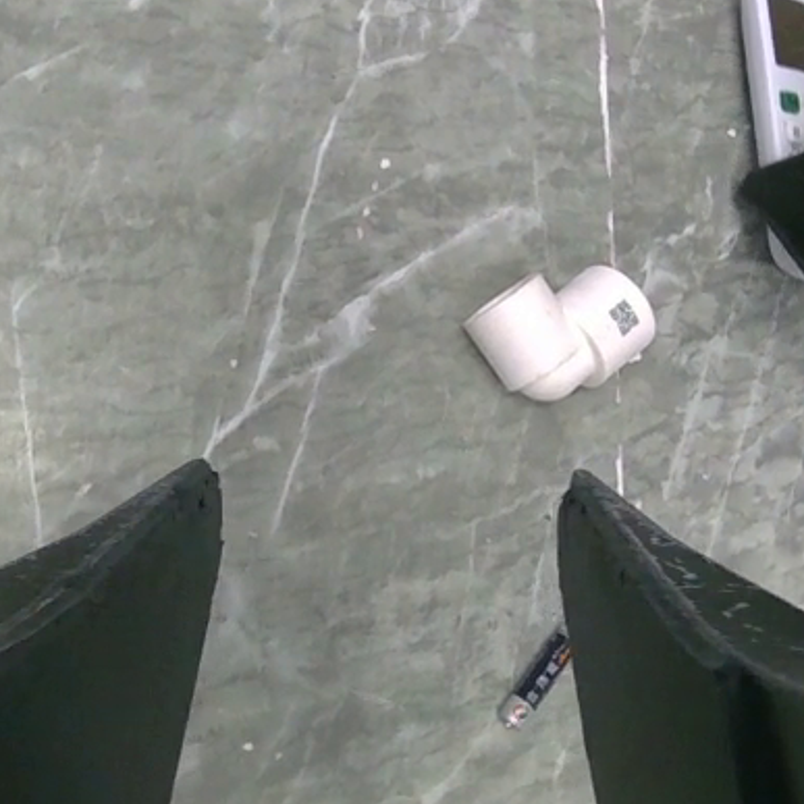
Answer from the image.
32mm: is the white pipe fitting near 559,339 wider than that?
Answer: Yes.
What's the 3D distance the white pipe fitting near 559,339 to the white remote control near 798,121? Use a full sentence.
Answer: From the white pipe fitting near 559,339 to the white remote control near 798,121 it is 170mm.
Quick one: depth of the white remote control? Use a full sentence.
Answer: The picture puts the white remote control at a depth of 391mm.
